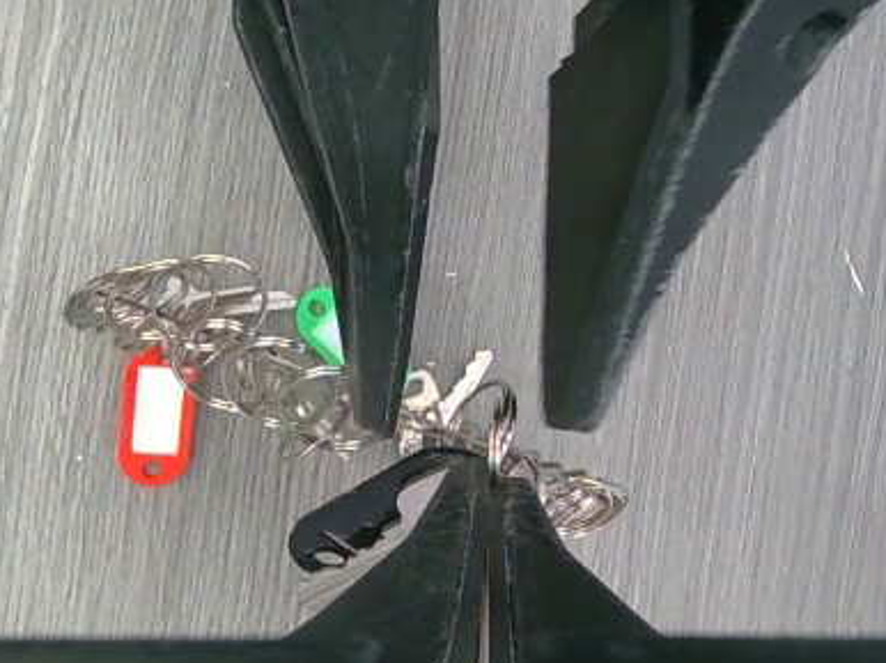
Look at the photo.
Turning the image 90 degrees counterclockwise, in which half would the green tag at (308, 324) land, top or bottom? Answer: bottom
Which horizontal direction in the camera image points from the red tag at (157, 446) toward the green tag at (308, 324): right or left? Answer: right
If someone looks at this photo as it is, which side, left or right, should they search for the red tag at (157, 446)? Answer: left
